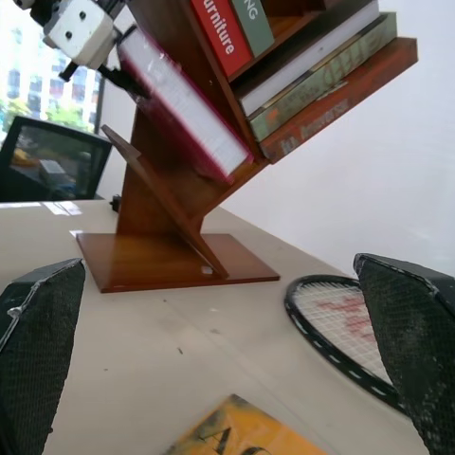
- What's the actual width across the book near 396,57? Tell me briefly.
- Just about 0.04 m.
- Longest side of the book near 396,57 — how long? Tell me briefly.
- I'd say 0.22 m.
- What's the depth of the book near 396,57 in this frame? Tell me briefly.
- Around 0.45 m.
